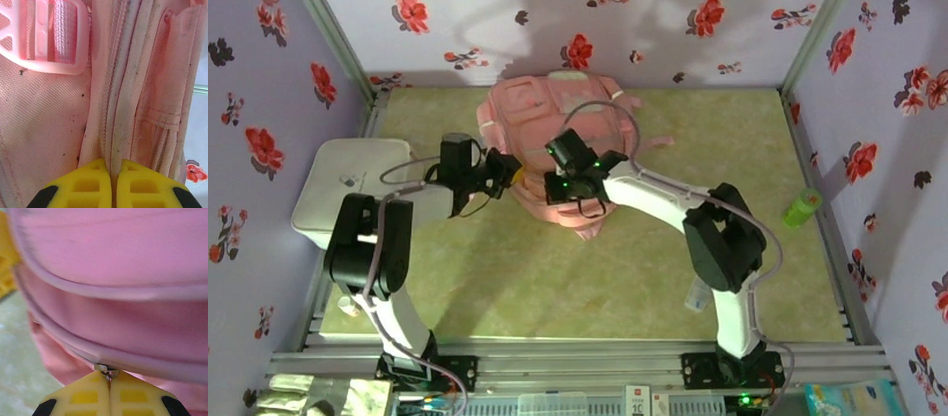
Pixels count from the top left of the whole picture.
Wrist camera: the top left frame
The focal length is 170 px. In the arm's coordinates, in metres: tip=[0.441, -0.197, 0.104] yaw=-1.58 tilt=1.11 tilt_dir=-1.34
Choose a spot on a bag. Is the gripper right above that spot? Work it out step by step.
Bag: at (38, 122)
Going straight down, the gripper lands at: (114, 157)
Error right in the picture ≈ -0.019 m
Error up in the picture ≈ 0.021 m
Picture right, in the arm's axes = (cos(yaw), sin(yaw)) = (cos(-1.58), sin(-1.58)) = (-0.009, -1.000)
Picture up, in the arm's axes = (-sin(yaw), cos(yaw)) = (1.000, -0.009)
Move = error right · picture right + error up · picture up = -0.019 · (-0.009, -1.000) + 0.021 · (1.000, -0.009) = (0.021, 0.019) m
Goal = tip + move = (0.441, -0.197) + (0.021, 0.019) = (0.462, -0.178) m
Length of the move = √(0.021² + 0.019²) = 0.028 m
Lined up (within 0.02 m)? 0.028 ≥ 0.02, so no
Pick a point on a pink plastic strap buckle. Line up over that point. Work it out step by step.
Pink plastic strap buckle: at (38, 34)
Going straight down, the gripper lands at: (114, 157)
Error right in the picture ≈ -0.020 m
Error up in the picture ≈ 0.063 m
Picture right, in the arm's axes = (cos(yaw), sin(yaw)) = (cos(-1.58), sin(-1.58)) = (-0.009, -1.000)
Picture up, in the arm's axes = (-sin(yaw), cos(yaw)) = (1.000, -0.009)
Move = error right · picture right + error up · picture up = -0.020 · (-0.009, -1.000) + 0.063 · (1.000, -0.009) = (0.063, 0.019) m
Goal = tip + move = (0.441, -0.197) + (0.063, 0.019) = (0.504, -0.178) m
Length of the move = √(0.063² + 0.019²) = 0.066 m
Lined up before the move (within 0.02 m)? 0.066 ≥ 0.02, so no
